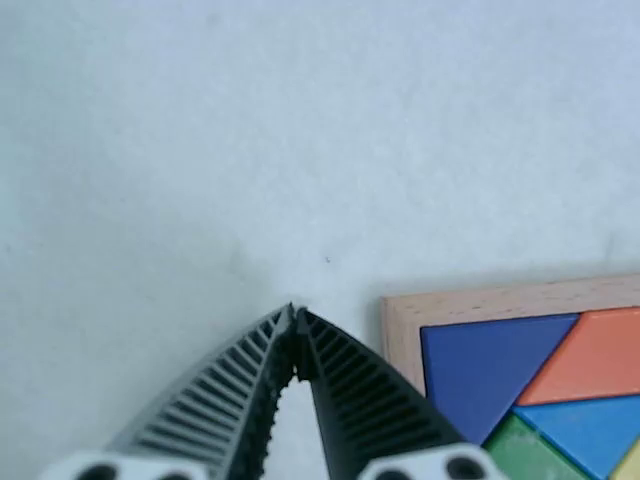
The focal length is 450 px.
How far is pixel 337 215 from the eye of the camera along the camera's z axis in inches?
5.76

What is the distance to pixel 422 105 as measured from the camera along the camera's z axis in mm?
148

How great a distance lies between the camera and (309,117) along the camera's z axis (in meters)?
0.148

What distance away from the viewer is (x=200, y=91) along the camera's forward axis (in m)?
0.148

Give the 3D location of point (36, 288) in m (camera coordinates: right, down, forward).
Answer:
(-0.091, 0.014, 0.145)

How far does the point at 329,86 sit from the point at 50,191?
9.7cm

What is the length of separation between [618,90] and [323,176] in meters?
0.101

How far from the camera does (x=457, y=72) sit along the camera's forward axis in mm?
149

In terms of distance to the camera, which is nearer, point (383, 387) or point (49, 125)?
point (383, 387)

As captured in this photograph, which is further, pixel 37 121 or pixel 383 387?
pixel 37 121

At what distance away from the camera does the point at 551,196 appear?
146 mm

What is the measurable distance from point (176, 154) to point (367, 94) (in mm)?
65

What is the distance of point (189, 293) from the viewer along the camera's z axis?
0.145 metres

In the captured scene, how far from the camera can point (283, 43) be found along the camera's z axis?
0.149 meters

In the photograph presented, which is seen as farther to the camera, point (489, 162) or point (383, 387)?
point (489, 162)

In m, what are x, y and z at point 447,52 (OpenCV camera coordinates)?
(0.041, -0.063, 0.149)

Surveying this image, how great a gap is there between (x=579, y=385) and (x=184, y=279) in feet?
0.414

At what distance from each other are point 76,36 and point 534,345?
0.579 feet

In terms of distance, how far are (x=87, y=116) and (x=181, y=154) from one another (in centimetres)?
3.3

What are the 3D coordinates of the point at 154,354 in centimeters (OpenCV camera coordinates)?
(-5.3, 3.5, 14.4)

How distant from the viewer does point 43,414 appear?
143mm
